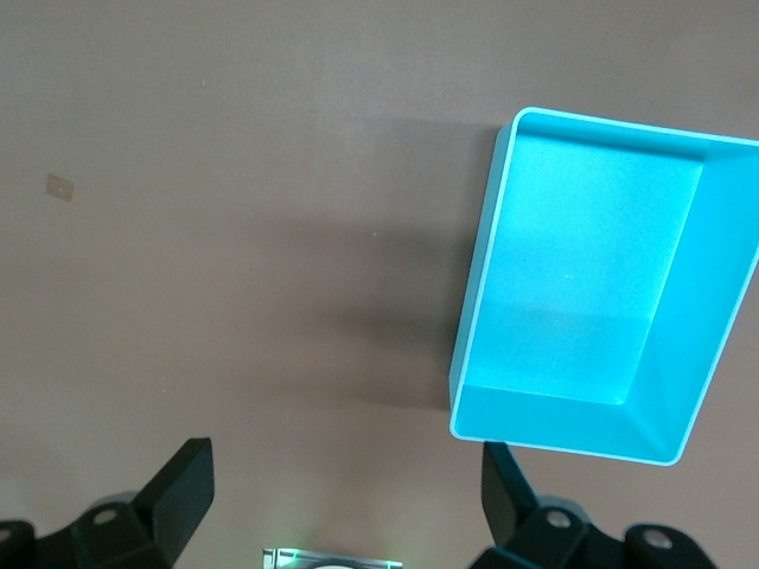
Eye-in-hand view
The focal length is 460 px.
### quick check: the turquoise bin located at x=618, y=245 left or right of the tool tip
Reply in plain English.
From the hand's current position, the turquoise bin located at x=618, y=245 is to the right.

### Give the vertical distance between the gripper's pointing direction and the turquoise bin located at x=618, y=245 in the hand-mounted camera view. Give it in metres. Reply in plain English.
Viewed through the wrist-mounted camera, the turquoise bin located at x=618, y=245 is displaced vertically from the gripper's boresight by 0.064 m up.

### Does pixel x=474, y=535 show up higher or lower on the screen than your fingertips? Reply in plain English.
Pixel x=474, y=535 is lower in the photo.

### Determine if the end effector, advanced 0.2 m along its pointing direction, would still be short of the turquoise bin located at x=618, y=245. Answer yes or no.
Yes

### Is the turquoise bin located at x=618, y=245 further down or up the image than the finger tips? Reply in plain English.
In the image, the turquoise bin located at x=618, y=245 appears further up.

